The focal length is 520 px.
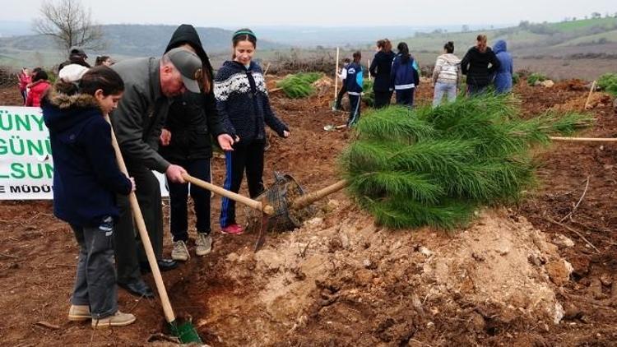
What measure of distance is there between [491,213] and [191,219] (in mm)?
3220

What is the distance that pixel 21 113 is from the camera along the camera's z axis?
620 centimetres

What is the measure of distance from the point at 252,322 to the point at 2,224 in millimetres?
3578

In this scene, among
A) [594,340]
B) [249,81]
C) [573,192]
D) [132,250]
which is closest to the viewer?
[594,340]

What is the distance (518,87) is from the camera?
17672 millimetres

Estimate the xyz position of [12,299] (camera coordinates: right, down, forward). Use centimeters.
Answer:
(-214, 91, 377)

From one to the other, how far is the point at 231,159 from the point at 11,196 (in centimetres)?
344

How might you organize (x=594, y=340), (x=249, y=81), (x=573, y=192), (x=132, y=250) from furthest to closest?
(x=573, y=192), (x=249, y=81), (x=132, y=250), (x=594, y=340)

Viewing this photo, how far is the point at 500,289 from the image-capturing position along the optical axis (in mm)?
3301

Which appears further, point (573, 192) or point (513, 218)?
point (573, 192)

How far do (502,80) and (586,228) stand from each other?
4.86 metres

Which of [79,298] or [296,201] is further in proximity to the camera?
[296,201]

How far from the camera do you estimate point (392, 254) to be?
11.8 feet

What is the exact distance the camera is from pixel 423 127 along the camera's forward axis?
3.88 m

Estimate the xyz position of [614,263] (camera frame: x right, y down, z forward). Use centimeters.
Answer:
(223, 66, 381)

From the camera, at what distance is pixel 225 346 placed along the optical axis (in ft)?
11.2

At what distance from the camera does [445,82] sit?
891 cm

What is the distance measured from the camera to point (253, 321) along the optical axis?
3.61 meters

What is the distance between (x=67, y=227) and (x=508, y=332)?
4.43 meters

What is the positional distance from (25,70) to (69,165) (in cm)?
1094

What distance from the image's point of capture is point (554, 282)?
138 inches

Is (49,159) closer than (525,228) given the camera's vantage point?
No

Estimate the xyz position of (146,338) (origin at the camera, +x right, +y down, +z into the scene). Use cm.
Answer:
(-98, 100, 316)
